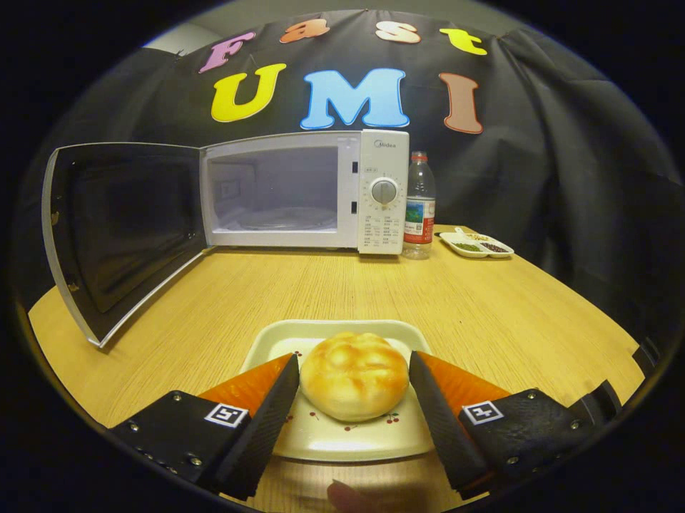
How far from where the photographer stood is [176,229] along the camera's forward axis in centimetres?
34.4

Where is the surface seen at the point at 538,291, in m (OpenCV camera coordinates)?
(0.320, 0.061, 0.280)

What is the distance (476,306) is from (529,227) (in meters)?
0.604

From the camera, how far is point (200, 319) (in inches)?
9.63

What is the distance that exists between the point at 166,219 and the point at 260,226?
0.187 metres

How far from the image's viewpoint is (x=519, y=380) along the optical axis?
0.133 meters

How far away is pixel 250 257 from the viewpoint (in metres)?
0.440

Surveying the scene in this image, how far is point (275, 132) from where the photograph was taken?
64.8 cm

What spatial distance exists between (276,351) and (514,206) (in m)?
0.808

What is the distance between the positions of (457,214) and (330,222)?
485 mm

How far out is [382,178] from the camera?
343 millimetres

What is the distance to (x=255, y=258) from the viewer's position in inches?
17.33

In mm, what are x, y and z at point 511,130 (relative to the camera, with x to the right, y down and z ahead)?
(560, -508, 520)

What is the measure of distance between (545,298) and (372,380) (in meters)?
0.330

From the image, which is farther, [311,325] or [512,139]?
[512,139]

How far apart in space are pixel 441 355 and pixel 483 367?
1.73 inches

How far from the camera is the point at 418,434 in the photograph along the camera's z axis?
0.344 ft

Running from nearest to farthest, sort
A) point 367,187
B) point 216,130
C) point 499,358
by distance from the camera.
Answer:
point 499,358 → point 367,187 → point 216,130

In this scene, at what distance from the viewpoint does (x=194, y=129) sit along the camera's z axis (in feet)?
2.110

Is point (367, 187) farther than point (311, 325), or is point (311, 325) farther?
point (367, 187)

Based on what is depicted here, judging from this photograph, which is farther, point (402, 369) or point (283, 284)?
point (283, 284)

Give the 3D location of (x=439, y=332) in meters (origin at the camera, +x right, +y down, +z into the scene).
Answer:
(0.102, 0.091, 0.219)

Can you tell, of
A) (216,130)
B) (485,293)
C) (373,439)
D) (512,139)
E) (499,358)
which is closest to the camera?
(373,439)
